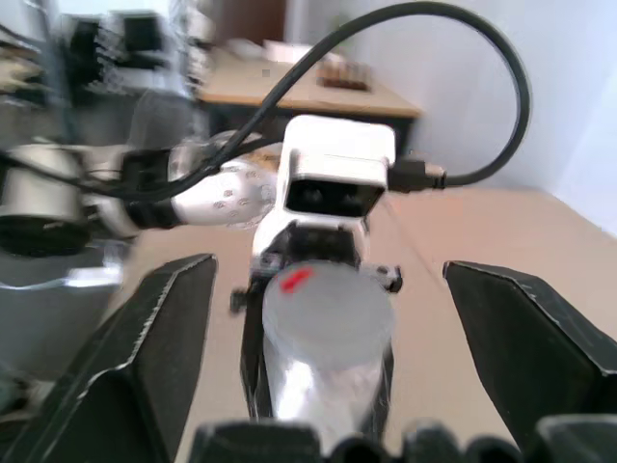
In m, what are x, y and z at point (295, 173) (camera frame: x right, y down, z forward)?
(-0.003, -0.023, 0.147)

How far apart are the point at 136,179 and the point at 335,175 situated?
0.544 feet

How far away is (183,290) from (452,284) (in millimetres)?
69

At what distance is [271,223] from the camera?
0.205m

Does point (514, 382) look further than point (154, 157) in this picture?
No

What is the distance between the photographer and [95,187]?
9.09 inches

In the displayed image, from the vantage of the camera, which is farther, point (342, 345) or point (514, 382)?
point (342, 345)

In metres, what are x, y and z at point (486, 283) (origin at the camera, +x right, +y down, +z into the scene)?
(0.041, 0.011, 0.085)

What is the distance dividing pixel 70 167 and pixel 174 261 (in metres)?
0.221

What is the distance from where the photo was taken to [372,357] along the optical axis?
0.119 m

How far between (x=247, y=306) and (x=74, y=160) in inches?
7.16

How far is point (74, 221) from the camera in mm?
254

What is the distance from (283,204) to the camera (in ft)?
0.593

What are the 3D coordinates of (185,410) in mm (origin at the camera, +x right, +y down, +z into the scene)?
(-23, 35, 75)

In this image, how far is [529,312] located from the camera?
0.070 m

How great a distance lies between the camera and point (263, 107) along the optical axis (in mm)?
178

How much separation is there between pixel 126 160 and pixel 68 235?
0.065m

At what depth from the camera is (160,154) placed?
0.265 meters

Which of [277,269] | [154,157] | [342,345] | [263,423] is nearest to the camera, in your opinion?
[263,423]

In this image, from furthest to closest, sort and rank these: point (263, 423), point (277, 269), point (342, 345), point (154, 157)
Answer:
point (154, 157) > point (277, 269) > point (342, 345) > point (263, 423)

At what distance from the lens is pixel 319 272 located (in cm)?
15.0

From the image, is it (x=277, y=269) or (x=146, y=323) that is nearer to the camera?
(x=146, y=323)

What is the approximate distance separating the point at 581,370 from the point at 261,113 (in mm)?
155
